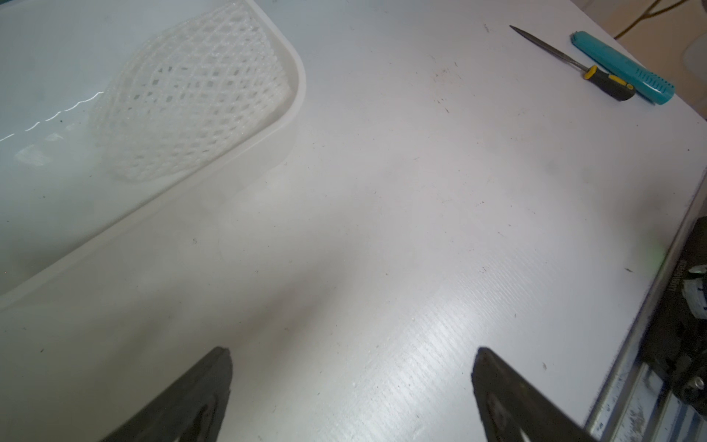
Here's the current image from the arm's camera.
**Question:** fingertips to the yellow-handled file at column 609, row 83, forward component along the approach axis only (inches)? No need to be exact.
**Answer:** The axial distance from the jaws to the yellow-handled file at column 609, row 83 is 11 inches.

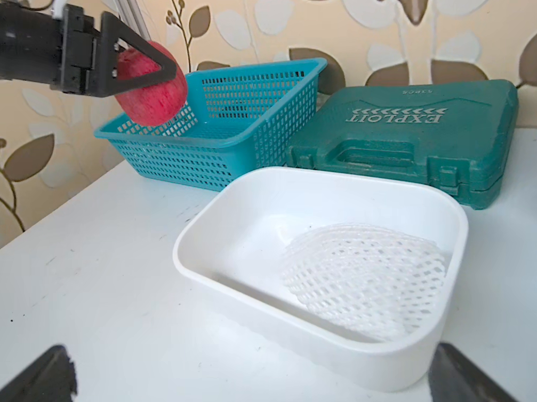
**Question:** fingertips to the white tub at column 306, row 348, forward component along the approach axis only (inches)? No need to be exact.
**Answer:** The axial distance from the jaws to the white tub at column 306, row 348 is 5 inches.

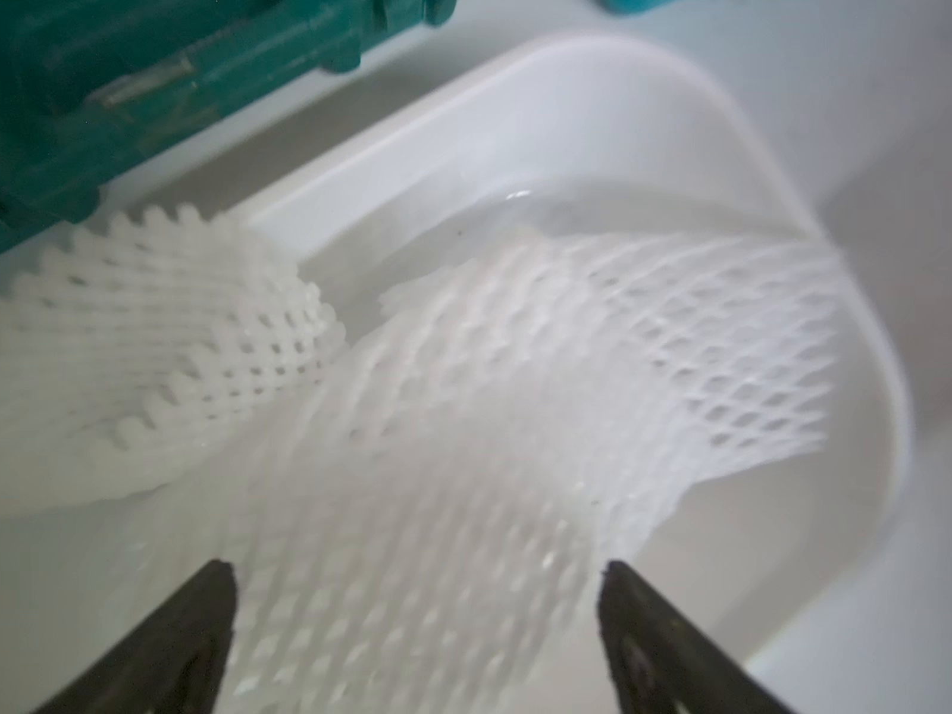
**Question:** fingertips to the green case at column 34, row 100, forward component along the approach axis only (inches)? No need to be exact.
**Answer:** The axial distance from the jaws to the green case at column 34, row 100 is 3 inches.

